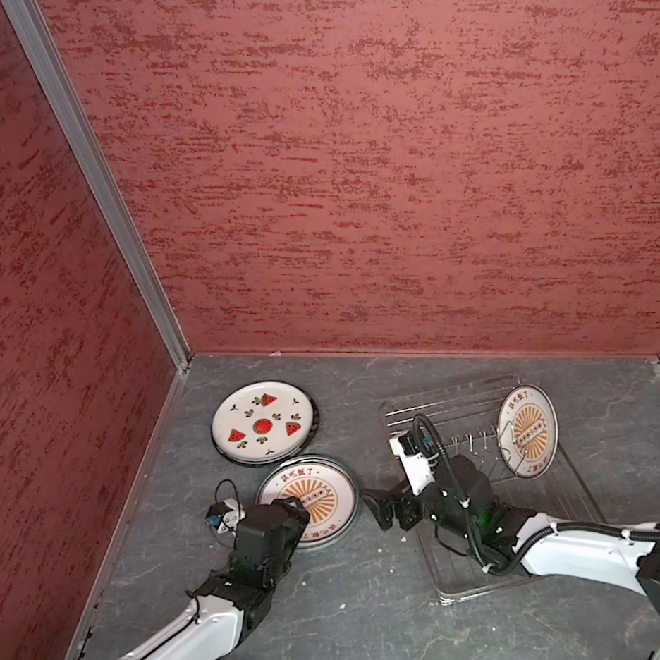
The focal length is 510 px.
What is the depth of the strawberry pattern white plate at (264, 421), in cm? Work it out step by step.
Endpoints: (211, 421), (317, 421)
Real span ~ 22.1 cm
Apparent span = 317 - 211 = 106 px
Distance = focal length * real span / apparent span = 510 * 22.1 / 106 = 106.3 cm
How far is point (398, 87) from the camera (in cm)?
81.5
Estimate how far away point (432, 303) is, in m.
1.160
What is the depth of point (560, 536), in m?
0.593
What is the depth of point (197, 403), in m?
1.163
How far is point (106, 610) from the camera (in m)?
0.864
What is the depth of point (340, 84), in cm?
81.4
